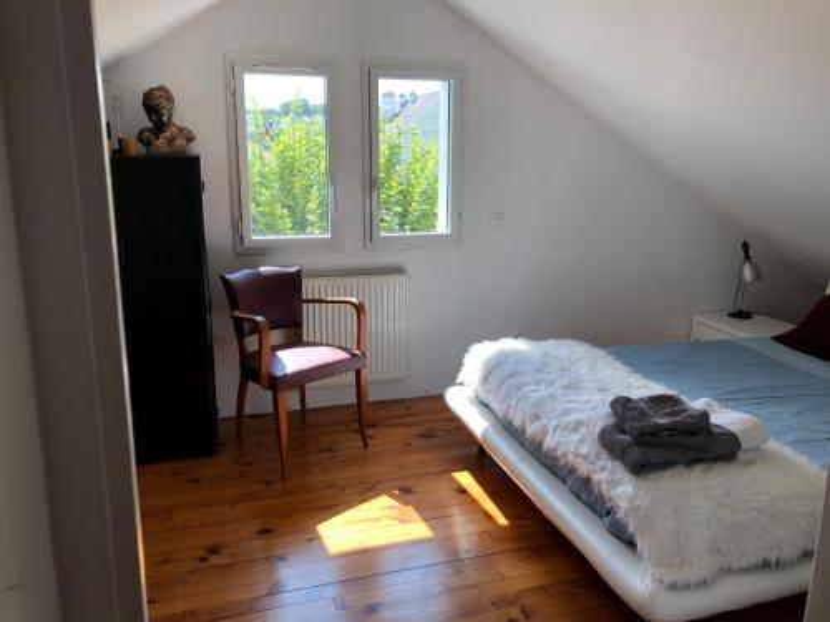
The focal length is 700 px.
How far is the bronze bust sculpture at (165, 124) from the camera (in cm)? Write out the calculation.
Endpoints: (165, 85), (165, 153)
True span: about 31.1 cm
Apparent span = 153 - 85 = 68 px
Depth = focal length * true span / apparent span = 700 * 31.1 / 68 = 320.1 cm
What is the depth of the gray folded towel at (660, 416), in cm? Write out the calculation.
Endpoints: (613, 419), (709, 413)
True span: about 31.3 cm
Apparent span = sqrt((709 - 613)^2 + (419 - 413)^2) = 96 px
Depth = focal length * true span / apparent span = 700 * 31.3 / 96 = 228.2 cm
